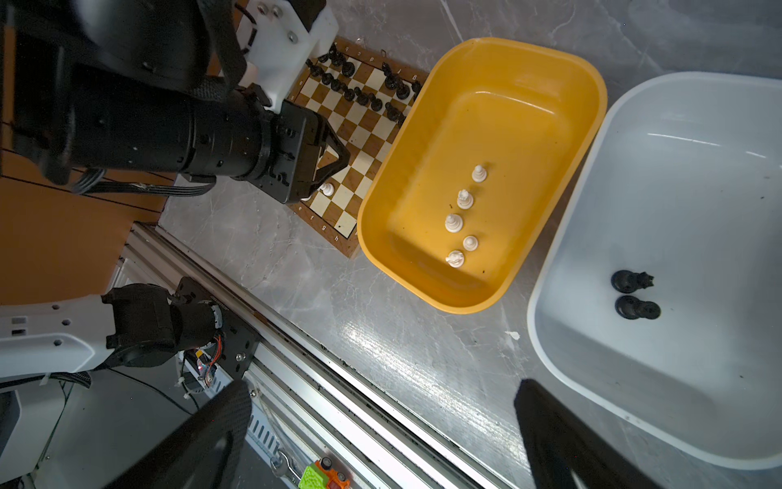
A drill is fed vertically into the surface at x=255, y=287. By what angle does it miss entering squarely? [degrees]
0
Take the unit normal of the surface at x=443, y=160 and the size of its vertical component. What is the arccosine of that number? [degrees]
1
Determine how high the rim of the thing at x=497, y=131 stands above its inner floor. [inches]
2.4
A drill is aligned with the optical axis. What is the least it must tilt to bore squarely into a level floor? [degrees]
22
